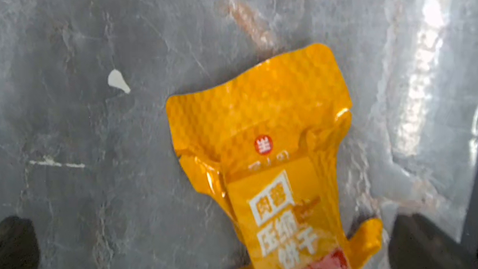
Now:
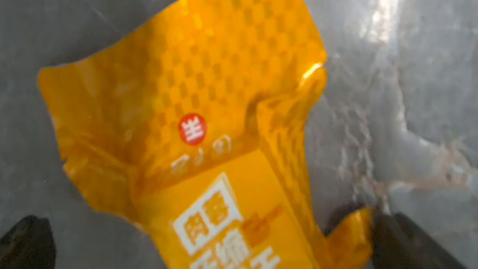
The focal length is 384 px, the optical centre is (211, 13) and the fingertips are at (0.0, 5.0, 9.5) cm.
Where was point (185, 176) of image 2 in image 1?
[259, 171]
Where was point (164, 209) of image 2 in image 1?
[243, 192]
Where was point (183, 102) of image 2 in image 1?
[259, 126]
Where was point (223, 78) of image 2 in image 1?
[286, 113]
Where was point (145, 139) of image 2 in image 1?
[231, 148]
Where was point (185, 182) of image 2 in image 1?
[259, 174]
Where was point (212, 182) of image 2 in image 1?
[276, 176]
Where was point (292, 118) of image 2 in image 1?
[329, 141]
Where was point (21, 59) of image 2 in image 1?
[146, 87]
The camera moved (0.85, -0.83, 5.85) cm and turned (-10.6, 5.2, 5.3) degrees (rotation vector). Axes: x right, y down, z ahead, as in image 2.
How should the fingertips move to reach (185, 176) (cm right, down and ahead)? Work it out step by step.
Same point in image 1: (259, 171)
Lens distortion: small
Corrected for the turn = (259, 171) rotated by (10.6, -5.2, -5.3) degrees = (233, 89)
Parallax in y = 89 − 176 = -87 px
Pixels from centre = 89 − 13 = 76 px
Depth = (focal length × move down − pixels from centre × move ahead) / parallax = (384 × (-0.83) − 76 × 5.85) / (-87) = (-318.72 − 444.6) / (-87) = -763.32 / (-87) = 8.8 cm
Right of the camera ≈ -0.6 cm
Down from the camera ≈ 3.5 cm
From the fingertips = (right, down, depth) − fingertips = (-0.6, 3.5, 8.8) − (0.0, 5.0, 9.5) = (-0.6, -1.5, -0.7) cm
Between the fingers? maybe
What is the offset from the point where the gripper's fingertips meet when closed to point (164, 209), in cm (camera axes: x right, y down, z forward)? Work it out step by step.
Same point in image 1: (243, 192)
Lens distortion: small
Corrected for the turn = (243, 192) rotated by (10.6, -5.2, -5.3) degrees = (219, 109)
Parallax in y = 109 − 209 = -100 px
Pixels from centre = 109 − 13 = 96 px
Depth = (focal length × move down − pixels from centre × move ahead) / parallax = (384 × (-0.83) − 96 × 5.85) / (-100) = (-318.72 − 561.6) / (-100) = -880.32 / (-100) = 8.8 cm
Right of the camera ≈ -1.1 cm
Down from the camera ≈ 4.2 cm
From the fingertips = (right, down, depth) − fingertips = (-1.1, 4.2, 8.8) − (0.0, 5.0, 9.5) = (-1.1, -0.8, -0.7) cm
Between the fingers? maybe
